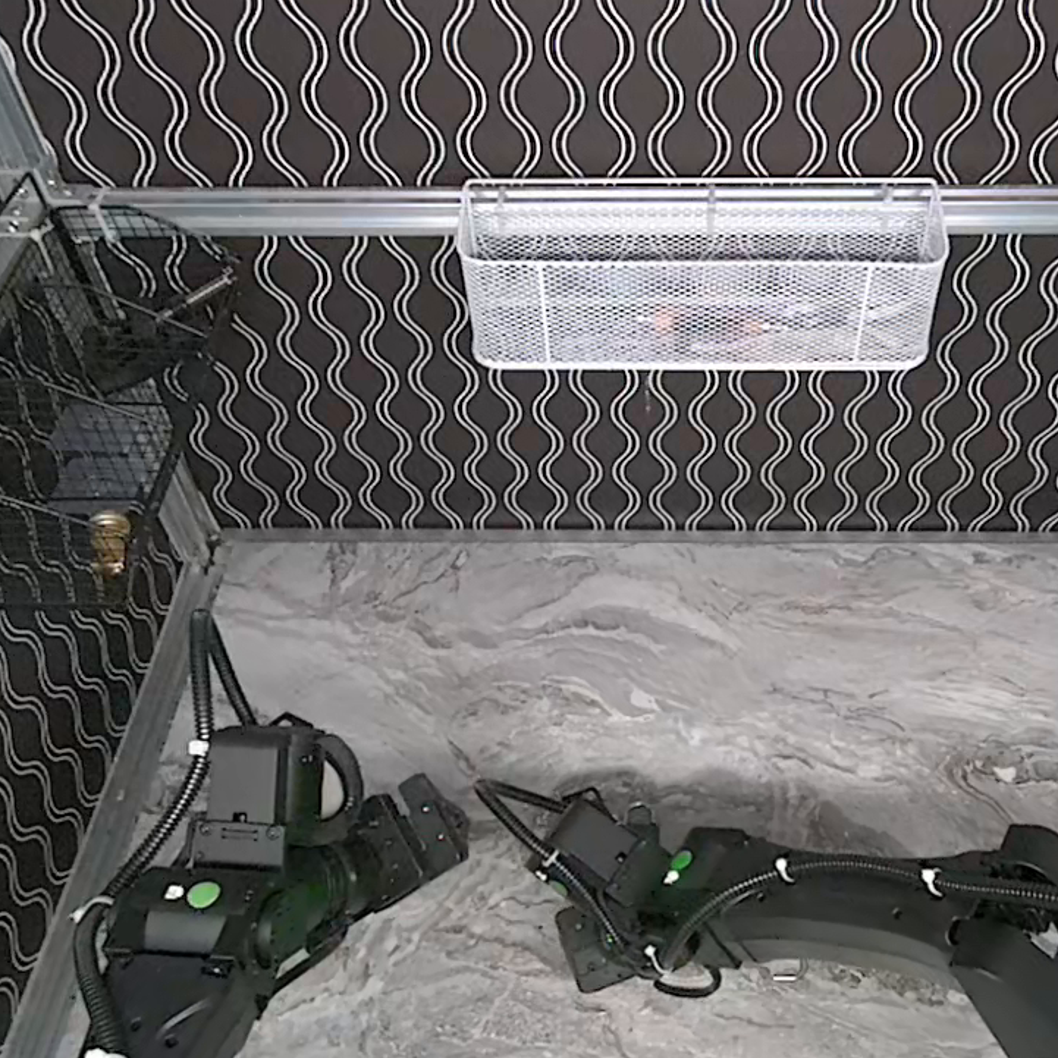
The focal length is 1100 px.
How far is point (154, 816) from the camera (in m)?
1.002
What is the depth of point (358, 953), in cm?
92.5
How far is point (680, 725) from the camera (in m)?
1.066
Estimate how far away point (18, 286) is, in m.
0.867
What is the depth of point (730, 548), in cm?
122.0
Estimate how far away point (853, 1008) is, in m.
0.896
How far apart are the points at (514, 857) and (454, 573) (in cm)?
54.5
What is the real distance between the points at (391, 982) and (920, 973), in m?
0.515
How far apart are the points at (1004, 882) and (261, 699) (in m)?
0.792
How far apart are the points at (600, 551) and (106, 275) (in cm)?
54.2
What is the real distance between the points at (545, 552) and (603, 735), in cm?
25.6
